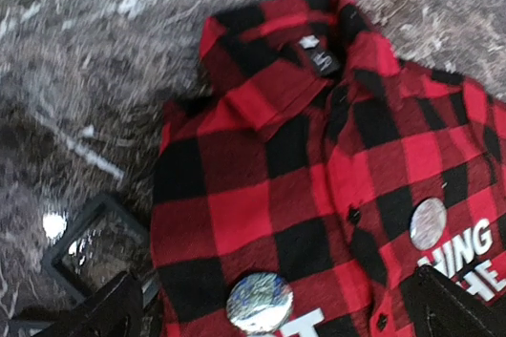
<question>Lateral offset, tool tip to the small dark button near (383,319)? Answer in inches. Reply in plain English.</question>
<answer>I'd say 3.3in right.</answer>
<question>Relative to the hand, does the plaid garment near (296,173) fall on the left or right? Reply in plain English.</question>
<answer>Right.</answer>
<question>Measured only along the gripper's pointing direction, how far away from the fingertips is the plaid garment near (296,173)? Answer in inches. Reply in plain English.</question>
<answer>4.4in from the fingertips.</answer>
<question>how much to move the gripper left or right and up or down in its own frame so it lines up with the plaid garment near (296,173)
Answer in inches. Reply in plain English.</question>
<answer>Move 0.7in right and 1.0in down.</answer>
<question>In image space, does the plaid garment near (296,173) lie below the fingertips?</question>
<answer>No.</answer>
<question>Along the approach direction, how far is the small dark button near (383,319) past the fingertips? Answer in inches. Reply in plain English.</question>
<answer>2.4in from the fingertips.</answer>
